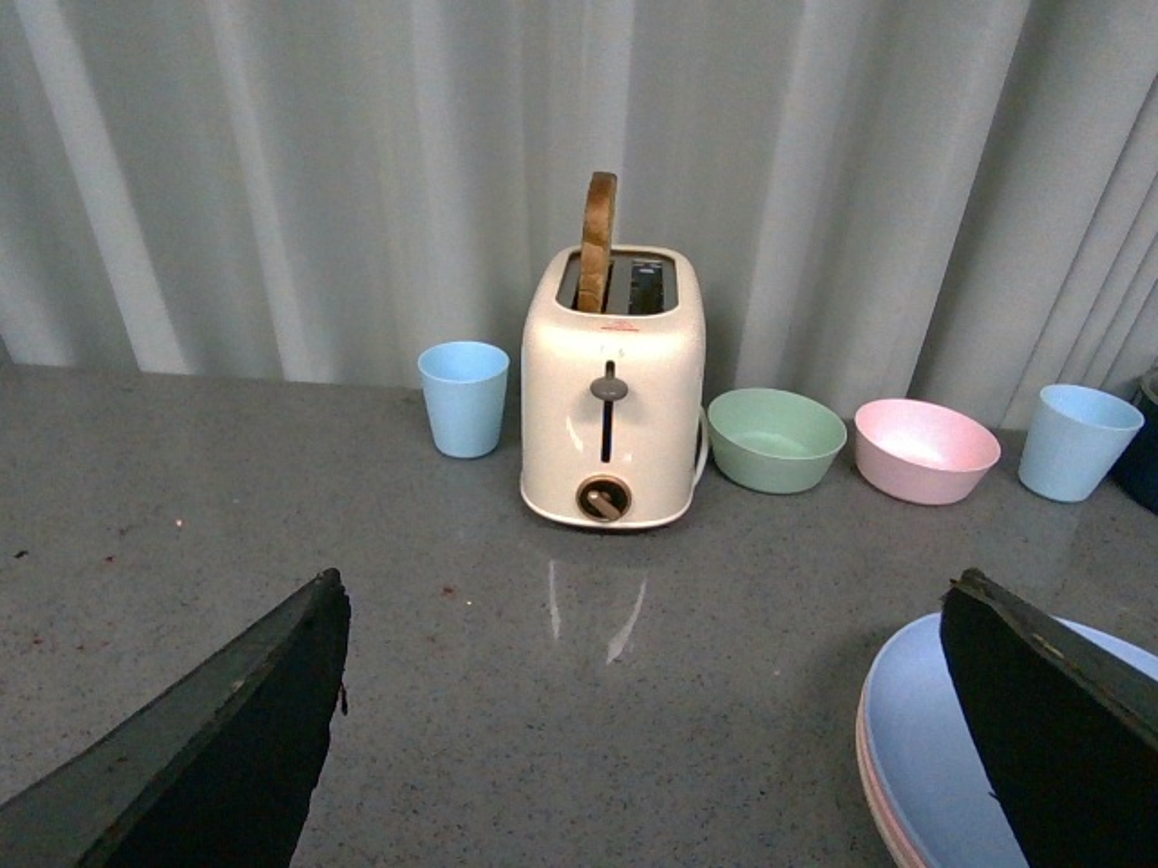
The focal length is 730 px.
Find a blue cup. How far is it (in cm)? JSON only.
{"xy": [464, 411], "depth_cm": 62.0}
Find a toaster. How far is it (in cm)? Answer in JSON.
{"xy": [612, 375], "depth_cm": 47.7}
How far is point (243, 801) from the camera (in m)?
0.07
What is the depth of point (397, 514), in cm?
58.1
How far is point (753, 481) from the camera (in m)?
0.62
